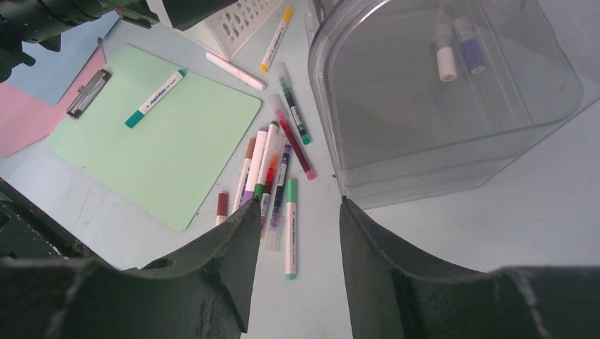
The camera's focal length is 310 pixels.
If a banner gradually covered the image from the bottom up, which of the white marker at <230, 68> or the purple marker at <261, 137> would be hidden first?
the purple marker

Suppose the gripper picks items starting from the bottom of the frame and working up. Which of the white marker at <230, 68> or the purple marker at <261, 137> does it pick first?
the purple marker

